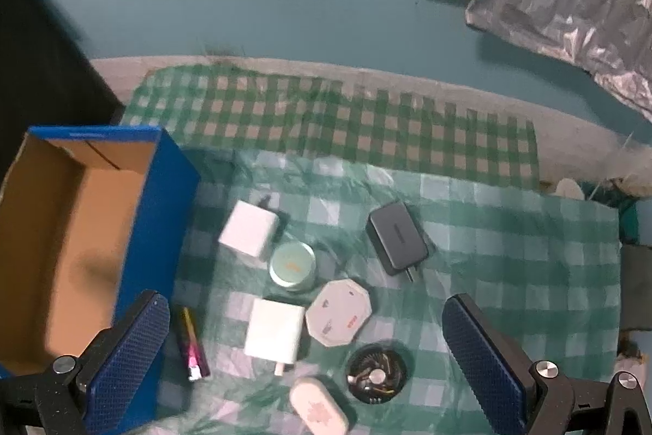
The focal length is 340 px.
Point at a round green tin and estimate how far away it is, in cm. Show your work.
Pixel: (293, 267)
Opposite edges: (287, 289), (299, 241)
Size in pixels = sqrt((299 - 287)**2 + (289 - 241)**2) = 49 px
True size ~ 4.5 cm
Depth = focal length * true size / size in pixels = 340 * 4.5 / 49 = 31.2 cm
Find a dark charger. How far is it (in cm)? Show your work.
Pixel: (397, 237)
Opposite edges: (381, 207), (411, 270)
Size in pixels = sqrt((411 - 381)**2 + (270 - 207)**2) = 70 px
True size ~ 7.0 cm
Depth = focal length * true size / size in pixels = 340 * 7.0 / 70 = 34.0 cm
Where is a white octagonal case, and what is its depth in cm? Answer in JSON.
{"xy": [338, 311], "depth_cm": 31.6}
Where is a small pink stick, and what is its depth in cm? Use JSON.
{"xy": [192, 343], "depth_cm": 32.5}
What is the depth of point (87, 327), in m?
0.342
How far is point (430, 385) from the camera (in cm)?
29.7
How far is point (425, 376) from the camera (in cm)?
30.1
